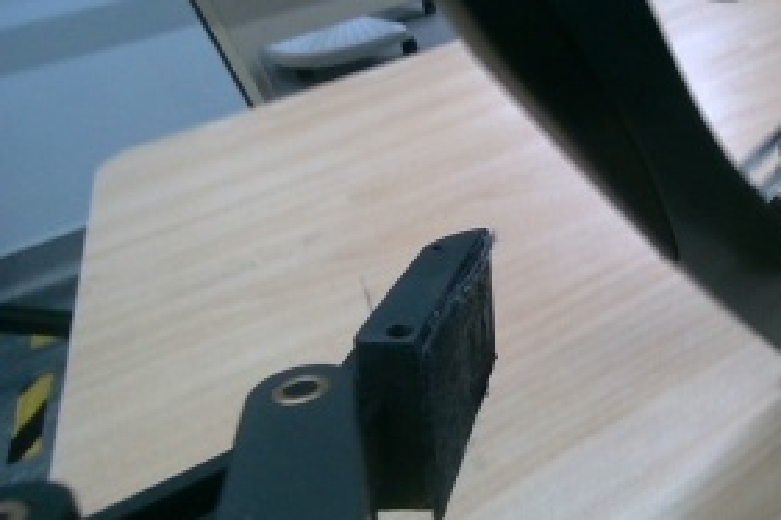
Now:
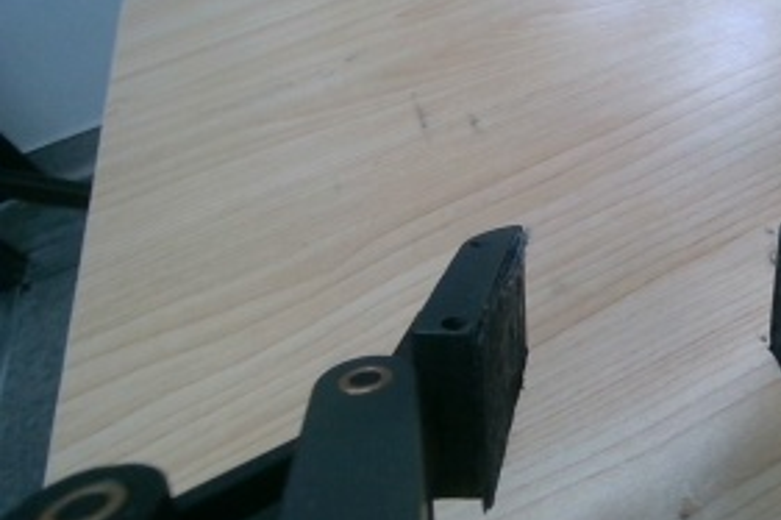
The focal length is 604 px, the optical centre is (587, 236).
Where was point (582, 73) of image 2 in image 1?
[506, 258]
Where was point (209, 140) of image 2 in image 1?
[178, 321]
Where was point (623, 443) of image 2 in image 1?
out of view
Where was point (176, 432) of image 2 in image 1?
out of view
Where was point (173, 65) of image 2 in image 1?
[145, 242]
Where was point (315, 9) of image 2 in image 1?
[277, 188]
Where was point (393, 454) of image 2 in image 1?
on the gripper
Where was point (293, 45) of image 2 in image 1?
[256, 225]
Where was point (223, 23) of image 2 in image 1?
[192, 200]
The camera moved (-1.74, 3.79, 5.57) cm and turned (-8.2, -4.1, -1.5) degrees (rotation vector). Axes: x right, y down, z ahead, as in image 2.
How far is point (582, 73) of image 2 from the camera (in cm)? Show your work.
In image 1: (506, 258)
Lens distortion: small
Corrected for the turn = (506, 258) rotated by (8.2, 4.1, 1.5) degrees = (550, 170)
Disparity in y = 170 − 73 = 97 px
Pixels from centre = 170 − 236 = -66 px
Depth = (focal length × move down − pixels from centre × move ahead) / disparity = (604 × 3.79 − (-66) × 5.57) / 97 = (2289.16 − (-367.62)) / 97 = 2656.78 / 97 = 27.4 cm
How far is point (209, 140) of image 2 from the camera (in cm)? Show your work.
In image 1: (178, 321)
Lens distortion: small
Corrected for the turn = (178, 321) rotated by (8.2, 4.1, 1.5) degrees = (240, 223)
Disparity in y = 223 − 140 = 83 px
Pixels from centre = 223 − 236 = -13 px
Depth = (focal length × move down − pixels from centre × move ahead) / disparity = (604 × 3.79 − (-13) × 5.57) / 83 = (2289.16 − (-72.41)) / 83 = 2361.57 / 83 = 28.5 cm
